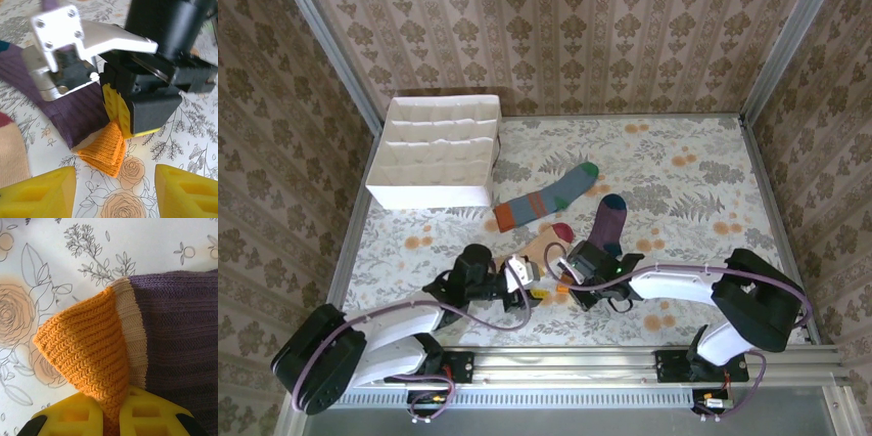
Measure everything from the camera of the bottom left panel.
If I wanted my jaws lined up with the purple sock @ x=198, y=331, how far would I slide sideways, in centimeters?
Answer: 4.2 cm to the right.
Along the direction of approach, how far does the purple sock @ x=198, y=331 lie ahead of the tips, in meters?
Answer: Approx. 0.006 m.
